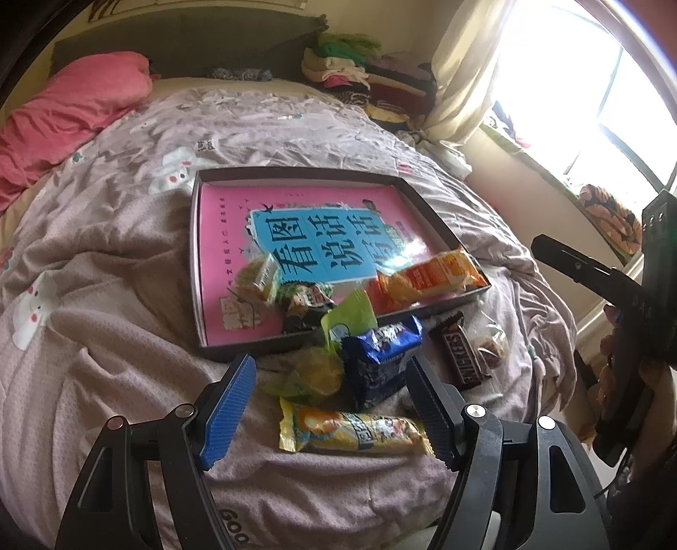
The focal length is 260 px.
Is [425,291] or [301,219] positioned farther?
[301,219]

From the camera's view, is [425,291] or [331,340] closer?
[331,340]

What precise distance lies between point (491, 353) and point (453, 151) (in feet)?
4.89

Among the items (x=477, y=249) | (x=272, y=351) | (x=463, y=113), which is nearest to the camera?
(x=272, y=351)

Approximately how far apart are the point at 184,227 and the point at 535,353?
45.2cm

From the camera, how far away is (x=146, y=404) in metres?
0.12

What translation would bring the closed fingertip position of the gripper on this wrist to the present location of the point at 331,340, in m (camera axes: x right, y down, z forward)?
(-0.001, -0.003, 0.032)

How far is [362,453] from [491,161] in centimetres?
195.6

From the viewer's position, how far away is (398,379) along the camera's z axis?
0.18 m

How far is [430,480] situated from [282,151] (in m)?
0.51

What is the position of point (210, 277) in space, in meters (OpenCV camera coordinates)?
(-0.105, -0.010, 0.207)

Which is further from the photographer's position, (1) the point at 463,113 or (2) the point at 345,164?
(1) the point at 463,113

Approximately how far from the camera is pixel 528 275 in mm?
395

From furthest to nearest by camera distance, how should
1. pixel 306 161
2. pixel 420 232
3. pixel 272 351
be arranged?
pixel 306 161 > pixel 420 232 > pixel 272 351

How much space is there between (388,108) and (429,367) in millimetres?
1900

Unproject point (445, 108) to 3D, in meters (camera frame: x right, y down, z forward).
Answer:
(0.766, -1.238, 1.348)

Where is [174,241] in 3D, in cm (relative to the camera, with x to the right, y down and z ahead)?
(-13.9, -4.2, 19.6)

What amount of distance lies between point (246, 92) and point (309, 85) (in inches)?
40.80

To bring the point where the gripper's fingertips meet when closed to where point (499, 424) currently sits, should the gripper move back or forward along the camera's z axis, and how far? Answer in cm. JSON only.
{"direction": "back", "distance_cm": 6.9}

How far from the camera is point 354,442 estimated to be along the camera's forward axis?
0.459 feet

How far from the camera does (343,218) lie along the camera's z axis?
31.1 centimetres

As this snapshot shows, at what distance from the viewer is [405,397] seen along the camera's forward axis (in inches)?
7.67

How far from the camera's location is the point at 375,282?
0.843 ft

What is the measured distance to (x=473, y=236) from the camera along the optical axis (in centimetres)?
36.1

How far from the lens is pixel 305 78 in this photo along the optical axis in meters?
1.43

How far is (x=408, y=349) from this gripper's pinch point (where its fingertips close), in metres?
0.06

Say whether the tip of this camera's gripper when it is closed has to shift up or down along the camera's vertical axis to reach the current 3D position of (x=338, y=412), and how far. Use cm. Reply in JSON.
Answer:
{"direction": "down", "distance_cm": 4.4}
